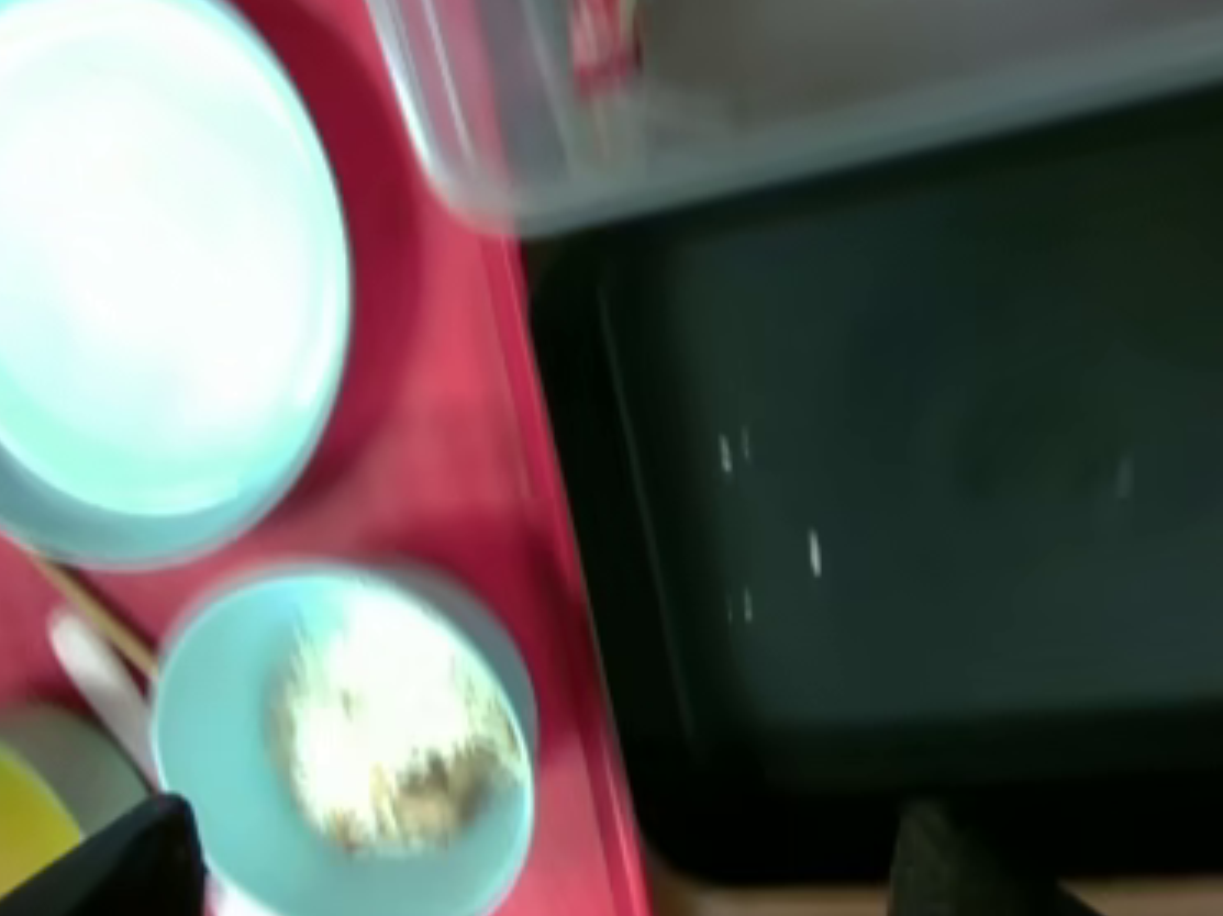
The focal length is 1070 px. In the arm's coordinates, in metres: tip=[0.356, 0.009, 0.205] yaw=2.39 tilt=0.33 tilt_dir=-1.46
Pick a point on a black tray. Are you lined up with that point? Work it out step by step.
Black tray: pixel (1086, 420)
Going straight down, the gripper lands at: (740, 420)
Offset right in the image: about 0.087 m
Offset up in the image: about 0.006 m
Image right, in the arm's axes = (cos(yaw), sin(yaw)) = (cos(2.39), sin(2.39)) = (-0.731, 0.683)
Image up, in the arm's axes = (-sin(yaw), cos(yaw)) = (-0.683, -0.731)
Move = offset right * image right + offset up * image up = 0.087 * (-0.731, 0.683) + 0.006 * (-0.683, -0.731) = (-0.068, 0.055) m
Goal = tip + move = (0.356, 0.009) + (-0.068, 0.055) = (0.288, 0.064) m
Length of the move = sqrt((-0.068)^2 + 0.055^2) = 0.087 m
Lined up (within 0.02 m)? 0.087 >= 0.02, so no
